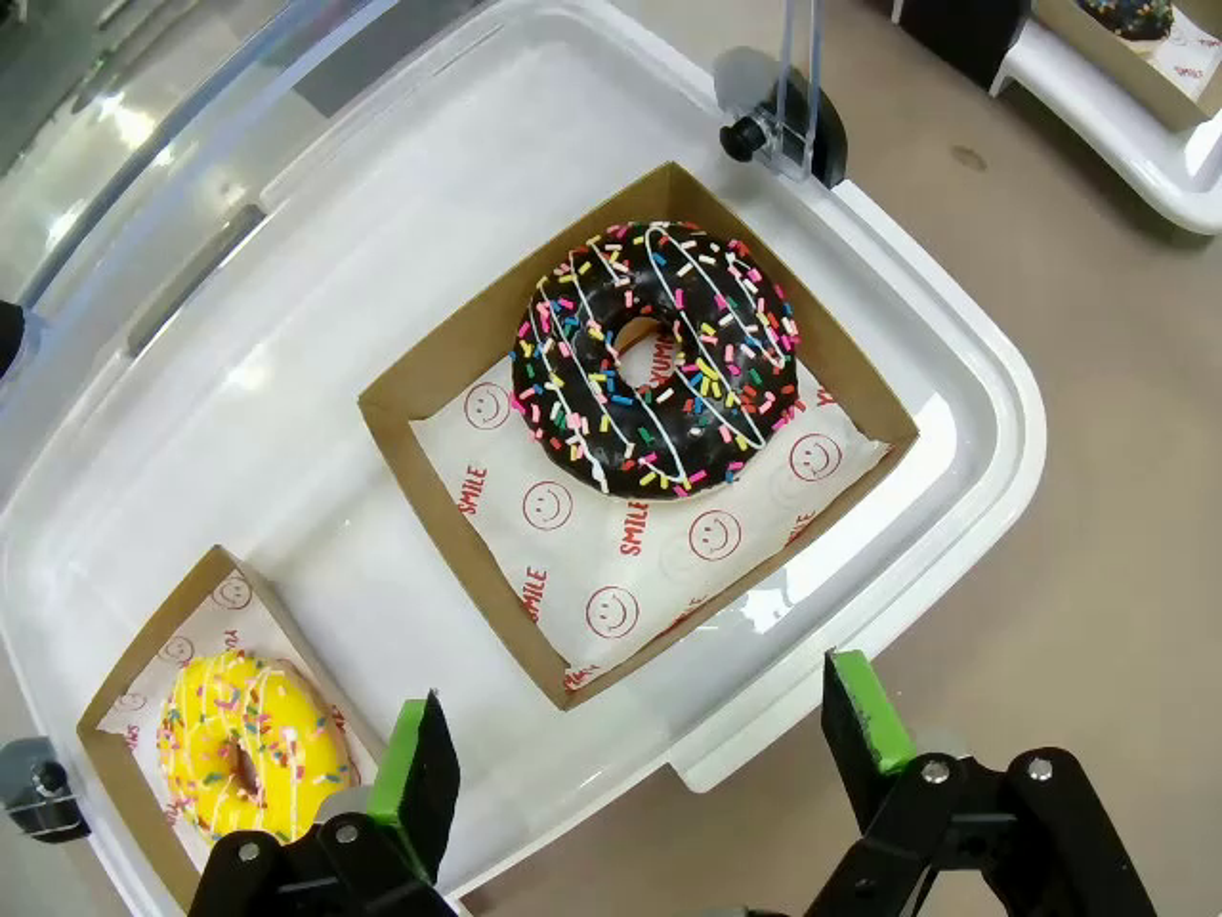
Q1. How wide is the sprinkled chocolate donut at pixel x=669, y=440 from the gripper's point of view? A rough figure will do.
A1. It's about 9 cm across.

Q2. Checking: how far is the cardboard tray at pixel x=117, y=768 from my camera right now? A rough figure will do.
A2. Somewhere near 24 cm.

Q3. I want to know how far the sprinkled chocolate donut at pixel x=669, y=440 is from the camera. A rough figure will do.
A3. I'd say 21 cm.

